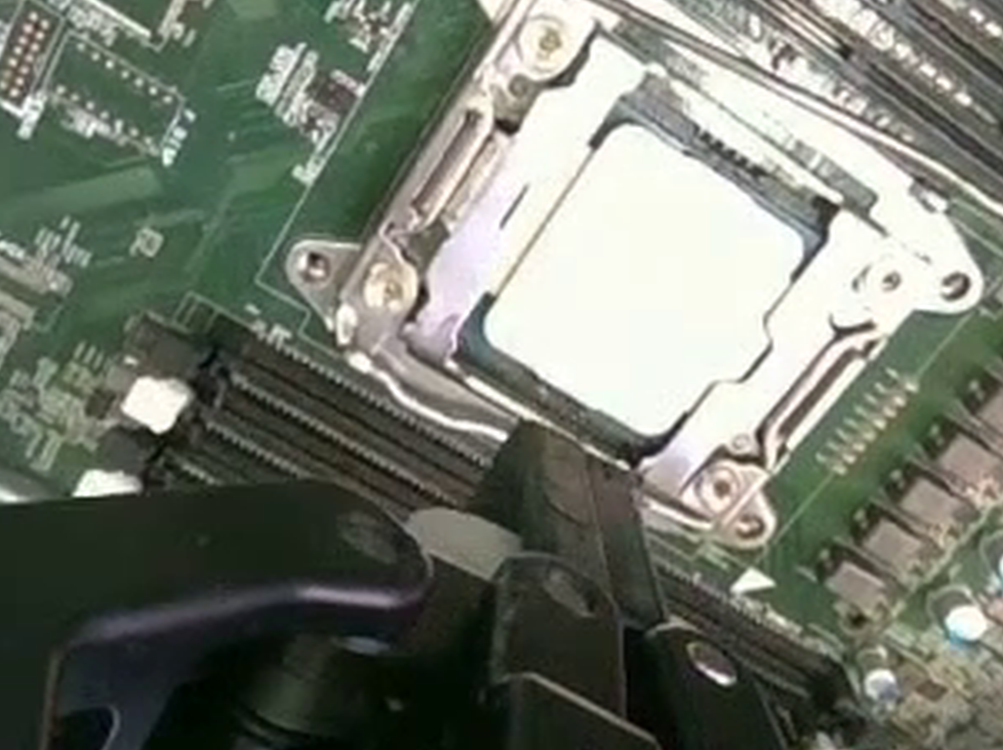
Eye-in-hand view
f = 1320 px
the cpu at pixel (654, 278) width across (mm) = 44
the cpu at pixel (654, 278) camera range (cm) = 21.9
